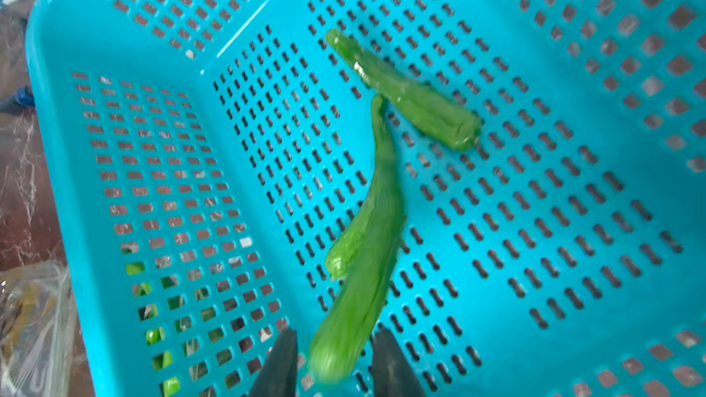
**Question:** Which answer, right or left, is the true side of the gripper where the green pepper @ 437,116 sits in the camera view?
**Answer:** Right.

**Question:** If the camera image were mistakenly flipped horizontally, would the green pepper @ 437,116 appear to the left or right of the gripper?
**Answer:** Left.

